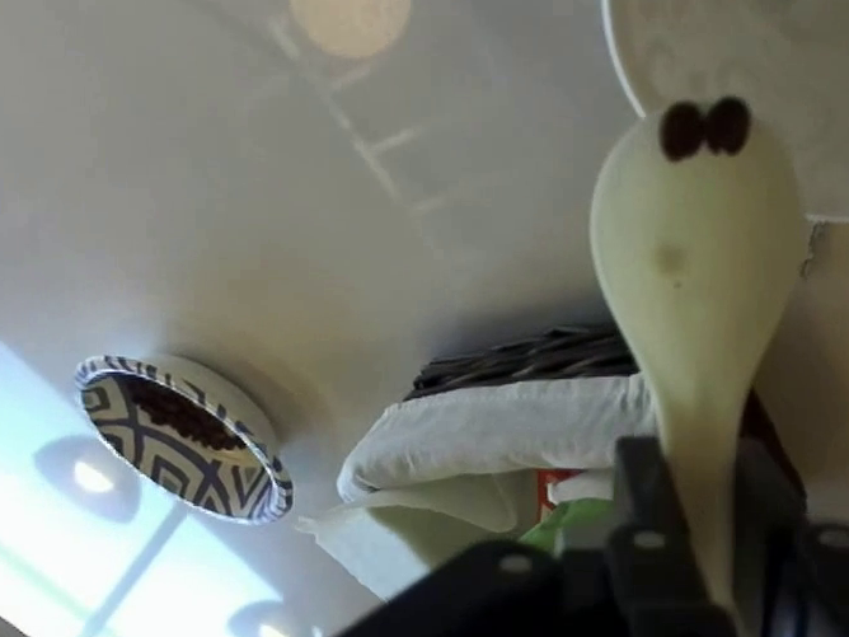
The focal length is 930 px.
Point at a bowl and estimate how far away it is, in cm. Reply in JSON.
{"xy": [196, 445], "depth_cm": 61.9}
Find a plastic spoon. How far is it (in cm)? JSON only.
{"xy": [697, 226], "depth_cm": 15.7}
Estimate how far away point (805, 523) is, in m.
0.133
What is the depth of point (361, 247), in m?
0.424
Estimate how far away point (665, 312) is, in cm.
15.8
